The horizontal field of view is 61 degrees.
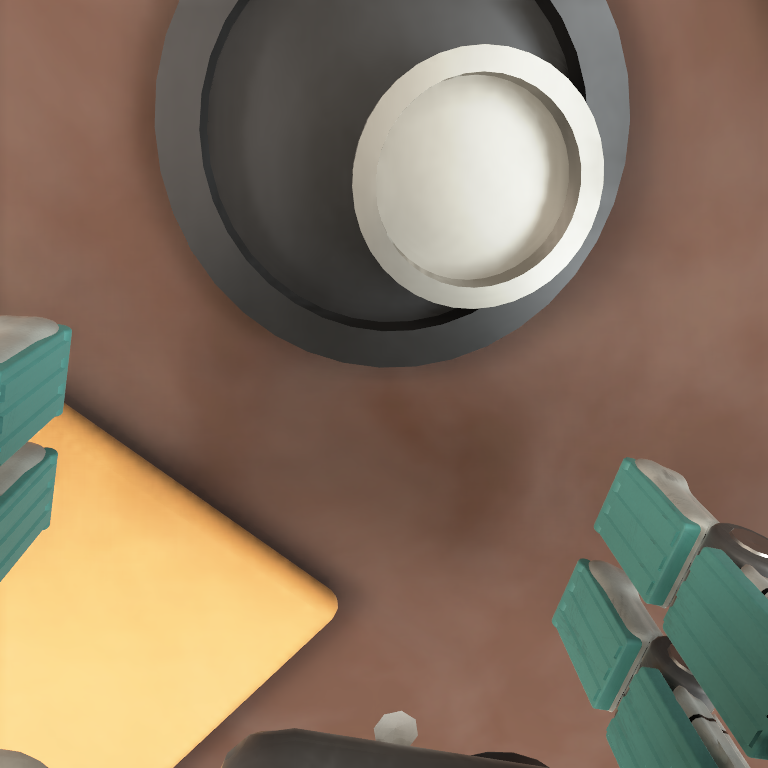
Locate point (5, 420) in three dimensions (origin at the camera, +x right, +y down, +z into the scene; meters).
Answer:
(-0.063, 0.006, 0.109)

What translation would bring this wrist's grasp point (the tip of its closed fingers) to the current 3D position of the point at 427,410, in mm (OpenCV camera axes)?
(21, -17, 23)

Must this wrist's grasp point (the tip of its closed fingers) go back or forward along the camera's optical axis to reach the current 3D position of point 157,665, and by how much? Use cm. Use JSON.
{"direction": "forward", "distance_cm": 3.5}

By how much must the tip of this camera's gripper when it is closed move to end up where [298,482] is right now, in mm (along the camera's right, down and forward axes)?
(-13, 3, 28)

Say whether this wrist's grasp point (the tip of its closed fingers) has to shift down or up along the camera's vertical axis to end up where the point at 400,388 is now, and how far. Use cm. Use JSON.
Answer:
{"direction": "up", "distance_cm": 2.2}

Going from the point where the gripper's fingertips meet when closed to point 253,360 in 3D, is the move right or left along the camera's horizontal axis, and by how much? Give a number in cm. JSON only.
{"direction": "left", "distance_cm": 2.2}

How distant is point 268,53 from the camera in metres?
0.139

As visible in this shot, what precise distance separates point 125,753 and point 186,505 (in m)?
0.087

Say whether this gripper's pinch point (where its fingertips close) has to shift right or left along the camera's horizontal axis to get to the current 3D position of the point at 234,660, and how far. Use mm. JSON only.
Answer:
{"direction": "left", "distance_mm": 32}

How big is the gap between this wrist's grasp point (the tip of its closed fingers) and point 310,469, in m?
0.029

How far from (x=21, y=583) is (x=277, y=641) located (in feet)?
0.225

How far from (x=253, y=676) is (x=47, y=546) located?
67mm

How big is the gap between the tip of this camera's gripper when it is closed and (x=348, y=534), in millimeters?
39

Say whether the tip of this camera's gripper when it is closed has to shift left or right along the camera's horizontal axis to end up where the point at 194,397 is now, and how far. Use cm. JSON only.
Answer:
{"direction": "left", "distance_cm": 3.8}

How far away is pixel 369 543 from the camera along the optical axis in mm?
184

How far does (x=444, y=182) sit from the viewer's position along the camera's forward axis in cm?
14.2

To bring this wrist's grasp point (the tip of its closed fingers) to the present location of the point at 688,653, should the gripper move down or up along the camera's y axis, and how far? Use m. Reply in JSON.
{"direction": "down", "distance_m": 0.023}

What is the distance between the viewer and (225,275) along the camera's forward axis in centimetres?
14.7

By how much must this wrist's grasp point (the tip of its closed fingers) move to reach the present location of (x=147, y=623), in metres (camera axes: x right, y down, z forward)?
(-0.054, 0.041, 0.030)

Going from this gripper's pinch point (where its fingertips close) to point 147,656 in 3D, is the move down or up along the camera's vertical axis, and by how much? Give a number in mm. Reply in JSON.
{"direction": "down", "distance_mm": 52}
